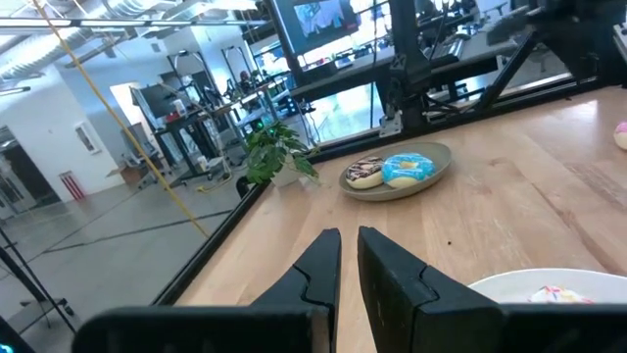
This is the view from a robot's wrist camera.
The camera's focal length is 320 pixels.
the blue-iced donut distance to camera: 497 millimeters
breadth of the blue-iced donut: 78 millimeters
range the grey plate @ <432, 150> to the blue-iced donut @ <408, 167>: 111 millimeters
